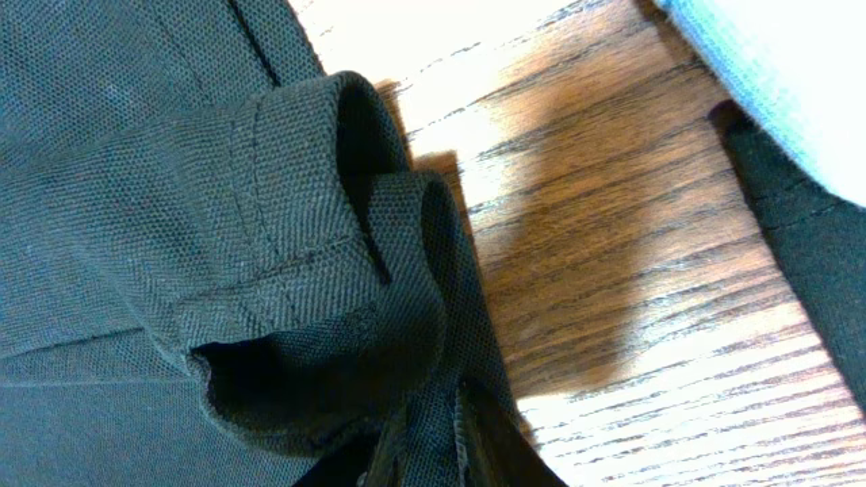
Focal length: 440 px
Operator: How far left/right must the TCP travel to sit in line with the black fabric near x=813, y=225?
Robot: 2.5 inches to the right
